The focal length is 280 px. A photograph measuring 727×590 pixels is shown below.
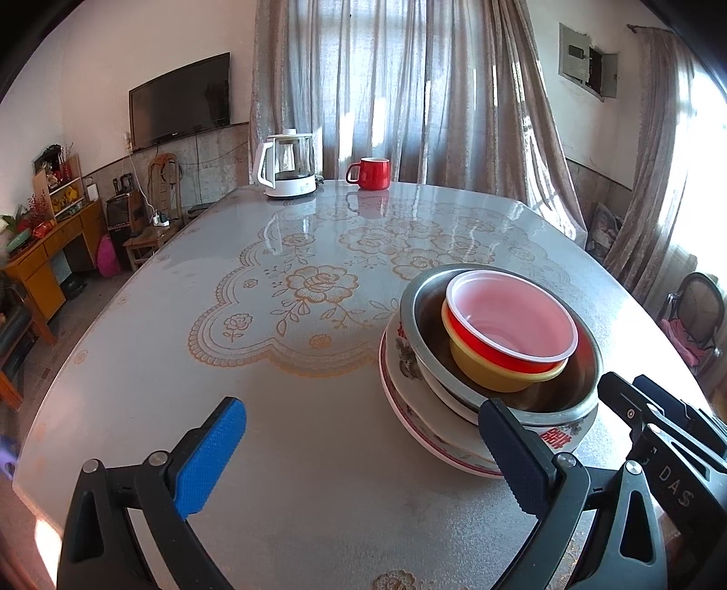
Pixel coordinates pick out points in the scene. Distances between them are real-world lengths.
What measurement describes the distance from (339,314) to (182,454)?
24.2 cm

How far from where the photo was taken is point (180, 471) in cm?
5.8

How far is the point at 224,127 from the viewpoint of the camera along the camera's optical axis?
59.10 inches

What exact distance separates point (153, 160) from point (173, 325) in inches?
90.06

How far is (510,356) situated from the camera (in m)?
0.156

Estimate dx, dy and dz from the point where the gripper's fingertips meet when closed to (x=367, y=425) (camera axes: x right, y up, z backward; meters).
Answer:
(0.005, -0.047, -0.070)

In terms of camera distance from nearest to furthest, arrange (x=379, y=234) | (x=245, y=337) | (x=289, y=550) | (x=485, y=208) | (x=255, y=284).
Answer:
1. (x=289, y=550)
2. (x=245, y=337)
3. (x=255, y=284)
4. (x=379, y=234)
5. (x=485, y=208)

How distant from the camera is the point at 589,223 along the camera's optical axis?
1.927 m

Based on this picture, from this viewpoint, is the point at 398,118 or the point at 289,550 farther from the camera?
the point at 398,118

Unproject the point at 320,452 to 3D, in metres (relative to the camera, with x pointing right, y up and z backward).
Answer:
(-0.029, -0.096, -0.181)

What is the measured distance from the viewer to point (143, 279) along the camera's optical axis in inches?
13.71

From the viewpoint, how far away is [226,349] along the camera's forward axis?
0.824ft

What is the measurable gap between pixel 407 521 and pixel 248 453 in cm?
12.0

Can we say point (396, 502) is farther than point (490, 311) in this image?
No

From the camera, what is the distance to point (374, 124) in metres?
1.473

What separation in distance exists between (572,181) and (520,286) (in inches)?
102.29

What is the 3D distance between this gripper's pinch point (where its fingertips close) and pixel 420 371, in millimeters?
77

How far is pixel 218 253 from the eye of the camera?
0.408 m

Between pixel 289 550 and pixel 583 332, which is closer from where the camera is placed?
pixel 289 550

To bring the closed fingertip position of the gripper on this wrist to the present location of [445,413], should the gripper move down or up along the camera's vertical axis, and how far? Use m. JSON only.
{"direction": "down", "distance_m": 0.027}

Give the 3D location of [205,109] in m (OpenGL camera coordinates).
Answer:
(-1.138, 1.514, -1.366)

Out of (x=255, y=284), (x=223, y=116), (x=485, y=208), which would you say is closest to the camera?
(x=255, y=284)

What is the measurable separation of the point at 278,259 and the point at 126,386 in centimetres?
27.2

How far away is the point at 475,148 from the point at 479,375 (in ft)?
6.066

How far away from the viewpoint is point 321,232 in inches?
18.56

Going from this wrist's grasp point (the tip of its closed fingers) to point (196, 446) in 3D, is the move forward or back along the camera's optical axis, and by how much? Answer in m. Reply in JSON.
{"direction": "back", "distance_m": 0.060}

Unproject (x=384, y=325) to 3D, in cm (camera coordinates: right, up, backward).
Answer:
(2.4, -0.9, -29.0)
